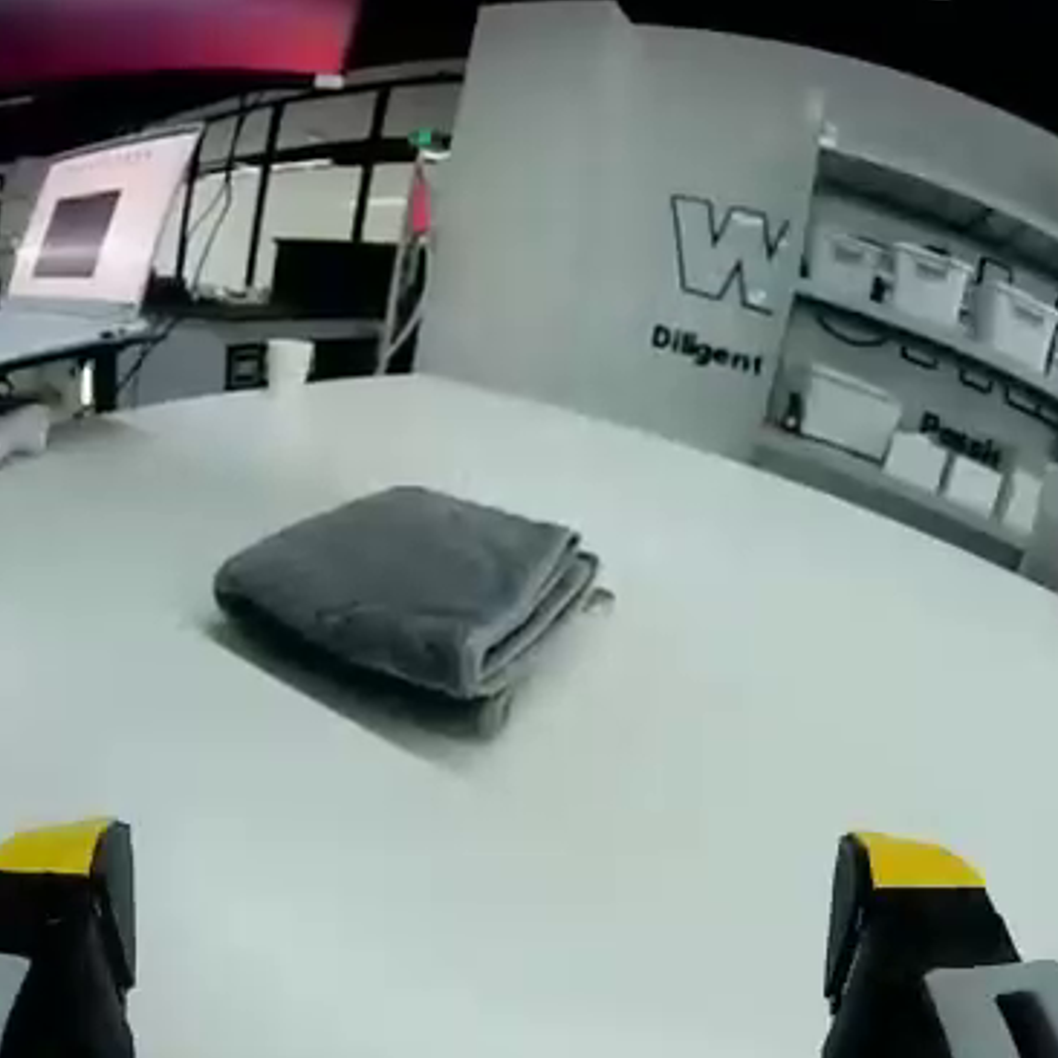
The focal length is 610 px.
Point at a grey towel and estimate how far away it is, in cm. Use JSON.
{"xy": [420, 588], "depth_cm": 33.2}
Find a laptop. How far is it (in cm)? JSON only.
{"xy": [105, 198], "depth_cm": 57.1}
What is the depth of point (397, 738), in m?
0.280
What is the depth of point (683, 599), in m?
0.465
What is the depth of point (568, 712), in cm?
31.5
